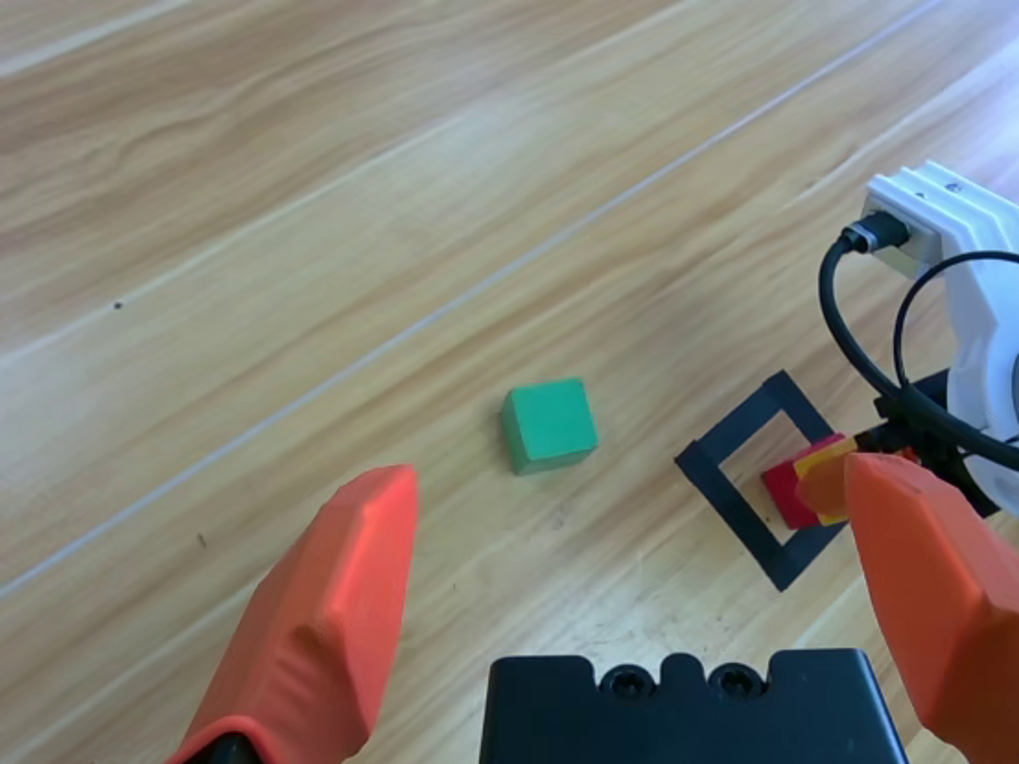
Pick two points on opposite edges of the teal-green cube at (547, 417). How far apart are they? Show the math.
Real span ~ 4.4 cm
Edges: (540, 385), (558, 465)
Span in pixels = sqrt((558 - 540)**2 + (465 - 385)**2) = 82 px
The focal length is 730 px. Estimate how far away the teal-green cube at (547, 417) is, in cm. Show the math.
Distance = focal length * real span / span in pixels = 730 * 4.4 / 82 = 39.2 cm
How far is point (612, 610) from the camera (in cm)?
40.7
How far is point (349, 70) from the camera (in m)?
0.450
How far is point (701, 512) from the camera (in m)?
0.435
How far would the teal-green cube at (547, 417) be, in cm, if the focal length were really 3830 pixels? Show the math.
Distance = focal length * real span / span in pixels = 3830 * 4.4 / 82 = 205.5 cm
